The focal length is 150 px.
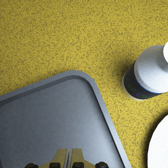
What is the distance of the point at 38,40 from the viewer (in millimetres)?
267

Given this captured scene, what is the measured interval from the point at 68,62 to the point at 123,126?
0.135 meters

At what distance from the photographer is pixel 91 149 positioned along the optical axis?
0.720ft

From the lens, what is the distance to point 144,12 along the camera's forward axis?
274 mm

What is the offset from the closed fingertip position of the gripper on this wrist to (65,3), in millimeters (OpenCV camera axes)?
(-24, -208, 164)

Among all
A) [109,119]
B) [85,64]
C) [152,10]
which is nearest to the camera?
[109,119]

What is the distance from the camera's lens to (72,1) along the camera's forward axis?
28.4cm

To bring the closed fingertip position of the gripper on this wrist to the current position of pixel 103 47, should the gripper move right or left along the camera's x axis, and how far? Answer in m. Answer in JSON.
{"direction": "right", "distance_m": 0.044}

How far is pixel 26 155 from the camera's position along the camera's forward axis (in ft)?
0.721

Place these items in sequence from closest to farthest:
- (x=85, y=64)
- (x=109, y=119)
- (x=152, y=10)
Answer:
1. (x=109, y=119)
2. (x=85, y=64)
3. (x=152, y=10)

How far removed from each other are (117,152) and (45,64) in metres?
0.176

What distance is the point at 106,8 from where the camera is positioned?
0.278 m

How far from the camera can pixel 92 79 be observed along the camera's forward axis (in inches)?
8.71

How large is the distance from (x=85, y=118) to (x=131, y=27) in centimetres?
17.7

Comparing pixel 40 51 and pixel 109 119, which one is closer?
pixel 109 119

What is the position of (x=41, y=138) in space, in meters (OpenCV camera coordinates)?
(-0.063, 0.080, 0.225)

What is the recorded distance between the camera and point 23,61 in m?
0.258

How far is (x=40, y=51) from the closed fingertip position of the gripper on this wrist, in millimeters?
192

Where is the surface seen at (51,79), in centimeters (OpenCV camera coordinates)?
(-4.8, -0.6, 22.3)

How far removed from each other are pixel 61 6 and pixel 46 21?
4.1cm

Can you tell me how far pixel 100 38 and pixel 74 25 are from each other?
0.053 metres

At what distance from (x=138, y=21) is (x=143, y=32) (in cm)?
2.5

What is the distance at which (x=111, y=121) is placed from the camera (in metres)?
0.207

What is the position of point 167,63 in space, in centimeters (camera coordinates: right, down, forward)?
(7.2, -1.8, 13.2)
